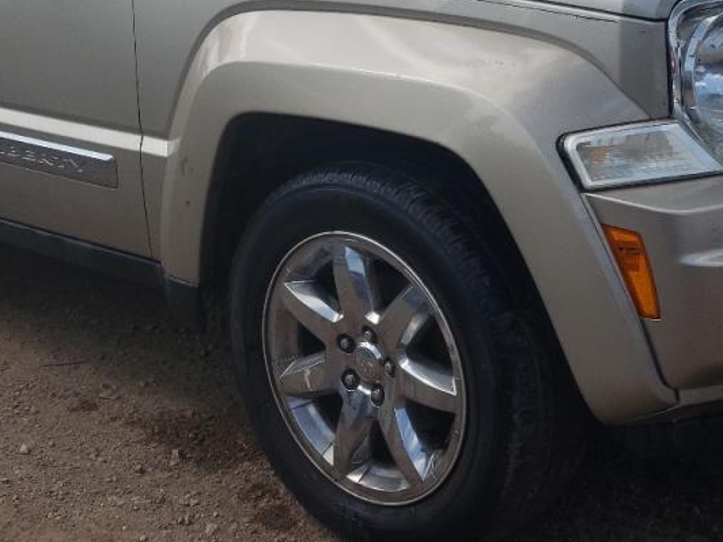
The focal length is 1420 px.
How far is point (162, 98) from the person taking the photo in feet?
10.6

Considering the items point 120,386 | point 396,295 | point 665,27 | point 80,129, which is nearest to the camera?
point 665,27

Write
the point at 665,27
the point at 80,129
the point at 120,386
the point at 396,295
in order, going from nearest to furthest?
1. the point at 665,27
2. the point at 396,295
3. the point at 80,129
4. the point at 120,386

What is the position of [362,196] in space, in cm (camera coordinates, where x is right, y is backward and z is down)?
(0, -281, -15)

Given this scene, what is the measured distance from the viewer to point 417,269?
9.09 ft

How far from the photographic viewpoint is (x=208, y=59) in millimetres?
3074

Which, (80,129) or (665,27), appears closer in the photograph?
(665,27)

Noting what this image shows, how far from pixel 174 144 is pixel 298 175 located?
13.3 inches

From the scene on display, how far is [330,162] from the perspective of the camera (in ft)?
9.75

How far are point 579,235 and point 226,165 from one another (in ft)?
3.15

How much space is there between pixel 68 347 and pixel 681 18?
250 centimetres

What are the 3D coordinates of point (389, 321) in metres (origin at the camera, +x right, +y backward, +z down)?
(0.06, -2.87, 0.10)

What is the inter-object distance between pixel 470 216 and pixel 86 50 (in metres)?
1.16

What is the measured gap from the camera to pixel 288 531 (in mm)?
3244

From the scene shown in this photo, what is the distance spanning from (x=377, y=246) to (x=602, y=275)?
0.53m

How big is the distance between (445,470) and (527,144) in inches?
28.5

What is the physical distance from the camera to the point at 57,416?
3.90 m

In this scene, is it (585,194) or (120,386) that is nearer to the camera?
(585,194)

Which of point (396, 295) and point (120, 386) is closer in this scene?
point (396, 295)

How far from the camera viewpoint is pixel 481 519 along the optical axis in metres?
2.84

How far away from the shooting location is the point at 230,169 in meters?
3.17

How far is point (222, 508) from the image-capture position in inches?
132

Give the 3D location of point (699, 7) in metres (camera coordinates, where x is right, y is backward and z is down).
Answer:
(0.59, -2.48, -0.46)
